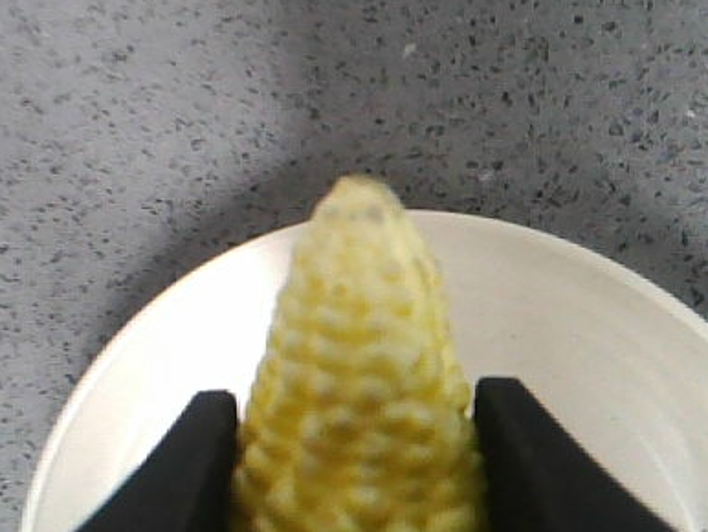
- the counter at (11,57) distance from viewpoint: 0.244 metres.
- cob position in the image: (358,439)
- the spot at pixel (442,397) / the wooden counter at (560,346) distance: Not in the image.
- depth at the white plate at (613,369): 0.199 metres.
